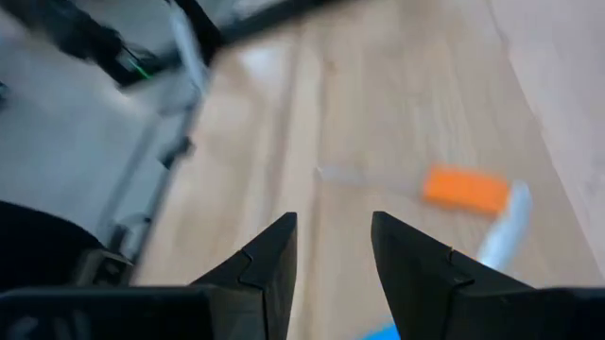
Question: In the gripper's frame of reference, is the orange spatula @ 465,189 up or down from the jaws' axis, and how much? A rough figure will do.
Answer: Down: 4 centimeters

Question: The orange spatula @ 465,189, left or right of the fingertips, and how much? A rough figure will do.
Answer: Right: 12 centimeters

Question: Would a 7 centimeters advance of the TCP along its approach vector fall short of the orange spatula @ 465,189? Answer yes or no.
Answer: Yes

